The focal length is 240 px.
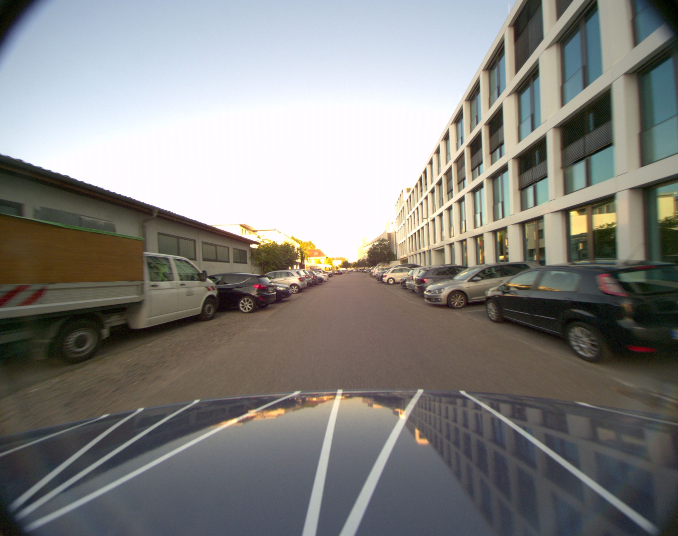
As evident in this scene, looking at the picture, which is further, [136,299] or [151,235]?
[151,235]

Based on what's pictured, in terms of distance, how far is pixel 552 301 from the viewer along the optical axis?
4.29 m

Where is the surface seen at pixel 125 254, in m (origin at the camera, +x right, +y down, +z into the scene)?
(-4.08, -0.30, 4.52)

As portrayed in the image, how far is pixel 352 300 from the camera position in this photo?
486 inches

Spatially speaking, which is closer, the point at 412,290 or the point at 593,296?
the point at 593,296

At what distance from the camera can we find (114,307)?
14.1 feet

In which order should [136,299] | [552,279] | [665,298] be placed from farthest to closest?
[136,299] > [552,279] > [665,298]

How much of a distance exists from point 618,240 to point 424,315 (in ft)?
20.4

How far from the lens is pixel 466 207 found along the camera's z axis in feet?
59.5

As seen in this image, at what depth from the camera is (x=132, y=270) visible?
465cm

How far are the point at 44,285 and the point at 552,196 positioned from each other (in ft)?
48.5

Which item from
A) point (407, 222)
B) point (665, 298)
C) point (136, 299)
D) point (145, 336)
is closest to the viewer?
point (665, 298)

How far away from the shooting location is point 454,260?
2318 centimetres

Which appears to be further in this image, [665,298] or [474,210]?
[474,210]

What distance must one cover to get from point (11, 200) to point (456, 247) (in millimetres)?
23226

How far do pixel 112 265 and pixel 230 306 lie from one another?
430cm

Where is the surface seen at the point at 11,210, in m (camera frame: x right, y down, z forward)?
(-7.18, -1.30, 5.20)

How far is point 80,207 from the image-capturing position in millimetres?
6614

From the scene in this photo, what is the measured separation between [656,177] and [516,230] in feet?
20.5

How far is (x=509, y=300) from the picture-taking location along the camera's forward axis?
17.6 ft

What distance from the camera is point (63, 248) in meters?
3.54

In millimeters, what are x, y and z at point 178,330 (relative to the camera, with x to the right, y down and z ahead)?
(-4463, 1651, 6554)

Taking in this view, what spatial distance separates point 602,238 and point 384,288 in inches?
1015
